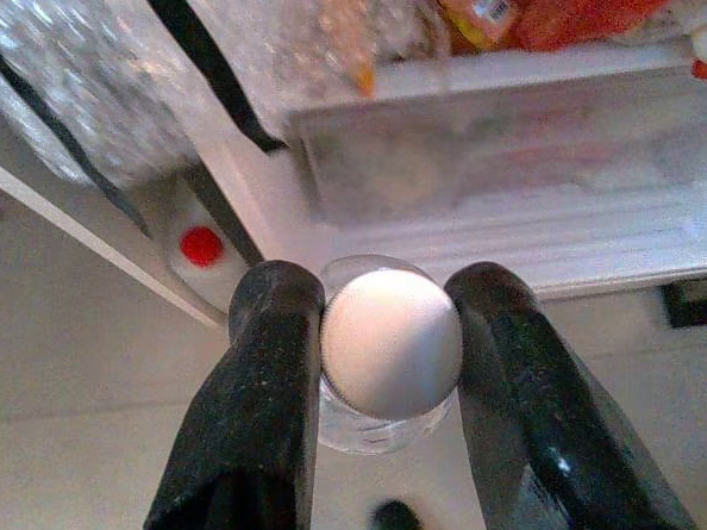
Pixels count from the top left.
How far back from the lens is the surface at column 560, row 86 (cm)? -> Roughly 38.3 cm from the viewpoint.
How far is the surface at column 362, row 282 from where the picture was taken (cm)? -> Somewhere near 8.8 cm.
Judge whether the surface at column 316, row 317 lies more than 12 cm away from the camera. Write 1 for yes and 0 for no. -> 0
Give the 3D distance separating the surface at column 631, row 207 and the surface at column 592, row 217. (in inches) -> I'd say 1.8 in.
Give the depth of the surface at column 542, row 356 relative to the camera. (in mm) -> Roughly 66 mm.
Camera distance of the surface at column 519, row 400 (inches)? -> 2.4 in from the camera.
